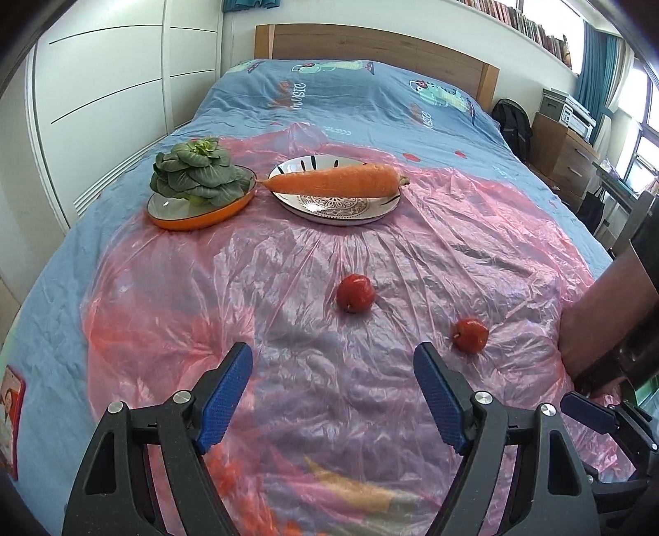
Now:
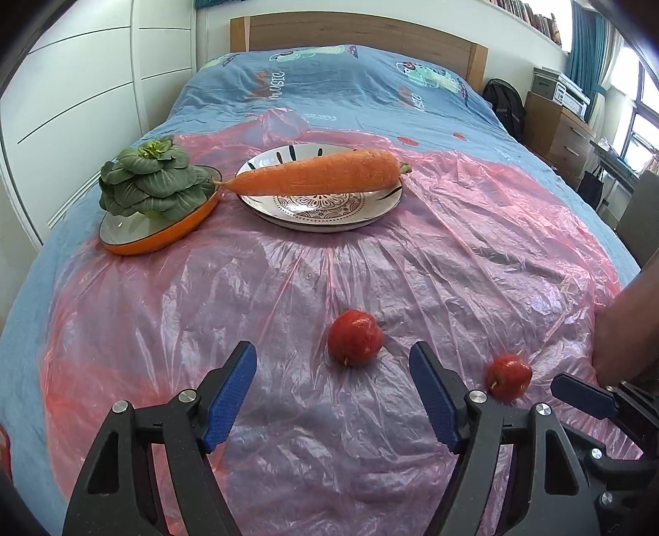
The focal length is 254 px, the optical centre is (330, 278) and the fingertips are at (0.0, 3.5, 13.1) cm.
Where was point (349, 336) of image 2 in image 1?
[351, 289]
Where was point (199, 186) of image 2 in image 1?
[237, 182]
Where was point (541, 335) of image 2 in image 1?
[503, 312]
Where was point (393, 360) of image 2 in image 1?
[382, 312]
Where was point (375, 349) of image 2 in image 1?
[369, 300]
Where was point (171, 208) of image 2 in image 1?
[216, 197]
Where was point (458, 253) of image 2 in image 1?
[438, 247]
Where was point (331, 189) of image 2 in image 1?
[344, 193]
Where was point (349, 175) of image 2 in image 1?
[359, 183]
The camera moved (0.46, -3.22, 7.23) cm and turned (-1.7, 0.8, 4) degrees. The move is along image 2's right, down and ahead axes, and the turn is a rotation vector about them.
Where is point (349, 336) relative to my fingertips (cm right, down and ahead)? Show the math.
Same point in image 1: (351, 289)
Lens distortion: small
Corrected for the turn = (351, 289) rotated by (1.7, -0.8, -4) degrees = (348, 280)
Parallax in y = 280 − 336 = -56 px
Pixels from centre = 280 − 278 = 2 px
Depth = (focal length × move down − pixels from centre × move ahead) / parallax = (254 × (-3.22) − 2 × 7.23) / (-56) = (-817.88 − 14.46) / (-56) = -832.34 / (-56) = 14.9 cm
Right of the camera = (x − centre x) × depth / focal length = (349 − 330) × 14.9 / 254 = 1.1 cm
Down from the camera = (y − centre y) × depth / focal length = (336 − 278) × 14.9 / 254 = 3.4 cm
From the fingertips = (right, down, depth) − fingertips = (1.1, 3.4, 14.9) − (0.0, 3.5, 13.1) = (1.1, -0.1, 1.8) cm
Between the fingers? no
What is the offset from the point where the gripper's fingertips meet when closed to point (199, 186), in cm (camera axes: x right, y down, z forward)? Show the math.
Same point in image 1: (237, 182)
Lens distortion: too large to triangulate
Depth by eye ≈ 24.9 cm
Right of the camera ≈ -15.1 cm
Down from the camera ≈ -10.5 cm
From the fingertips = (right, down, depth) − fingertips = (-15.1, -10.5, 24.9) − (0.0, 3.5, 13.1) = (-15.1, -14.0, 11.8) cm
Between the fingers? no
